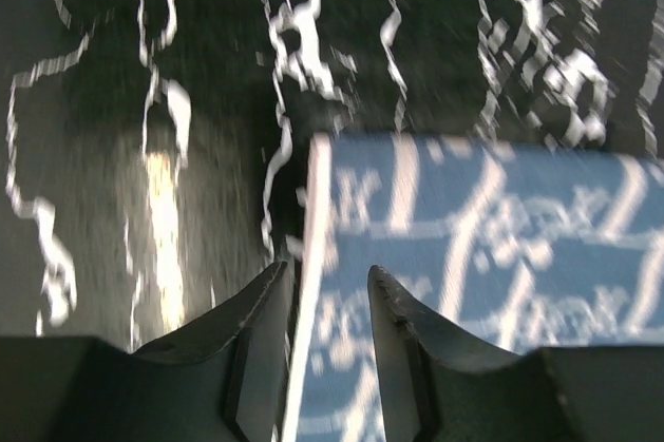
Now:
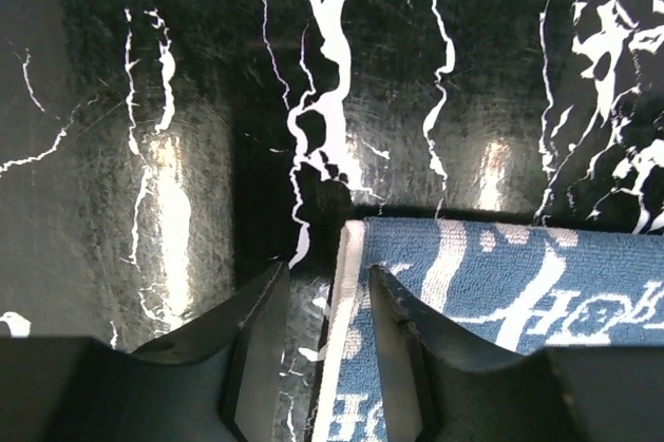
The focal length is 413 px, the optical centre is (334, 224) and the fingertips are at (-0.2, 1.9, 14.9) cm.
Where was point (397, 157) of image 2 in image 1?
[362, 67]
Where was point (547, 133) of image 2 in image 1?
[483, 42]
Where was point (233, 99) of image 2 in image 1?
[225, 12]
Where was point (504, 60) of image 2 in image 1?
out of view
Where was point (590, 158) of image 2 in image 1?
[522, 64]
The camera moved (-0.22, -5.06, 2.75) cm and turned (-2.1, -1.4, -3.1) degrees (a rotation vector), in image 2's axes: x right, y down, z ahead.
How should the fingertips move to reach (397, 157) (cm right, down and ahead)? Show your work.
In image 1: (362, 67)
Lens distortion: small
Corrected for the turn = (362, 67) rotated by (2.1, 1.4, 3.1) degrees = (382, 51)
Shift in y = 51 - 157 = -106 px
Pixels from centre = 51 - 224 = -173 px
Depth = (focal length × move down - pixels from centre × move ahead) / shift = (413 × (-5.06) - (-173) × 2.75) / (-106) = (-2089.78 - (-475.75)) / (-106) = -1614.03 / (-106) = 15.2 cm
Right of the camera = (x - centre x) × depth / focal length = (397 - 334) × 15.2 / 413 = 2.3 cm
Down from the camera = (y - centre y) × depth / focal length = (157 - 224) × 15.2 / 413 = -2.5 cm
From the fingertips = (right, down, depth) - fingertips = (2.3, -2.5, 15.2) - (-0.2, 1.9, 14.9) = (2.5, -4.4, 0.3) cm
Would the fingertips close on that exact spot? no
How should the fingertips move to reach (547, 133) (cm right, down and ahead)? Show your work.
In image 1: (483, 42)
Lens distortion: small
Corrected for the turn = (483, 42) rotated by (2.1, 1.4, 3.1) degrees = (507, 31)
Shift in y = 31 - 133 = -102 px
Pixels from centre = 31 - 224 = -193 px
Depth = (focal length × move down - pixels from centre × move ahead) / shift = (413 × (-5.06) - (-193) × 2.75) / (-102) = (-2089.78 - (-530.75)) / (-102) = -1559.03 / (-102) = 15.3 cm
Right of the camera = (x - centre x) × depth / focal length = (547 - 334) × 15.3 / 413 = 7.9 cm
Down from the camera = (y - centre y) × depth / focal length = (133 - 224) × 15.3 / 413 = -3.4 cm
From the fingertips = (right, down, depth) - fingertips = (7.9, -3.4, 15.3) - (-0.2, 1.9, 14.9) = (8.1, -5.3, 0.4) cm
Would the fingertips close on that exact spot? no
